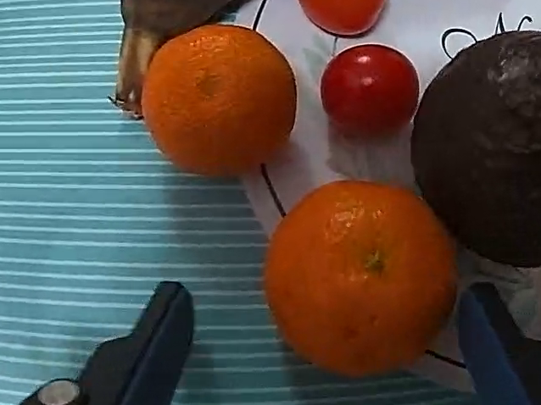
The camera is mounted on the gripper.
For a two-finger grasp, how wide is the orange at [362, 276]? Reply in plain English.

Roughly 4.2cm.

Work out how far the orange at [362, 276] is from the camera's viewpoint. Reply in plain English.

Roughly 10.3cm from the viewpoint.

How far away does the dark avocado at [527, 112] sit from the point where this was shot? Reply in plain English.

Depth: 10.4cm.

